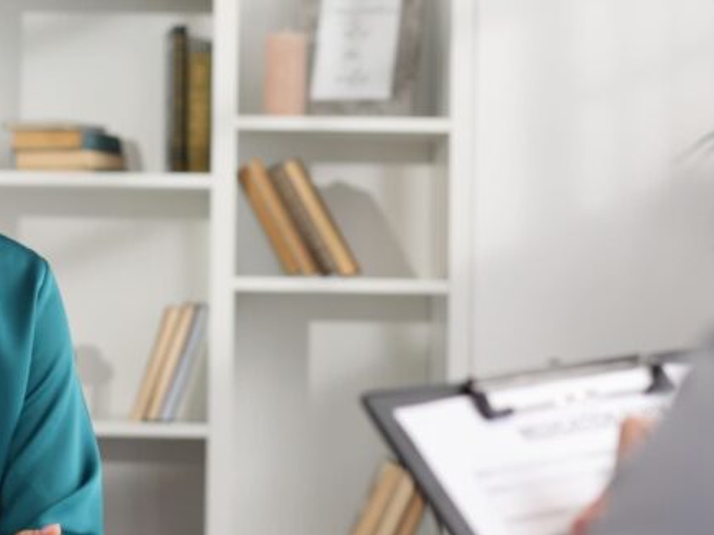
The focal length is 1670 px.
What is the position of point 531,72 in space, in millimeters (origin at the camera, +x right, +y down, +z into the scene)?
(371, -416, 3594)

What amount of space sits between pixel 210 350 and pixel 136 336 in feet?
1.10

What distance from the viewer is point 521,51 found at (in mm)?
3591

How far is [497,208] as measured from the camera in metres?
3.59

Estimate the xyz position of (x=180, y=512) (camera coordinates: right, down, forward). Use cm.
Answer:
(-39, 54, 370)

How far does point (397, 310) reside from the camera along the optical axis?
12.1 feet

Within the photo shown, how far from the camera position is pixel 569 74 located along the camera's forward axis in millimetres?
3613

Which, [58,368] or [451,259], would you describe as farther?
[451,259]

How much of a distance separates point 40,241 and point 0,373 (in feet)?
6.28

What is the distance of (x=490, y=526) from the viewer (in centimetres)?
82

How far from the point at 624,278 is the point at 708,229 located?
0.21 meters

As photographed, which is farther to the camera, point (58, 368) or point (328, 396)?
point (328, 396)

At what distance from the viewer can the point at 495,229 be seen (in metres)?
3.58

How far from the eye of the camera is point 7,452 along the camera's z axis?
5.84 feet

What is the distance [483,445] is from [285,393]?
2.86 meters

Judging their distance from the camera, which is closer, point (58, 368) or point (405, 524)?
point (58, 368)

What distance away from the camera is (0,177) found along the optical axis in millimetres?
3368

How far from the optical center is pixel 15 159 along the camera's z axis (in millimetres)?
3497

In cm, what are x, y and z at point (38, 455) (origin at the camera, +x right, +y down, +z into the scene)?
(-34, 20, 177)

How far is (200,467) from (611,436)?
2.88 metres

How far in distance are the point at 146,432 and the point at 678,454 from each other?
298 cm
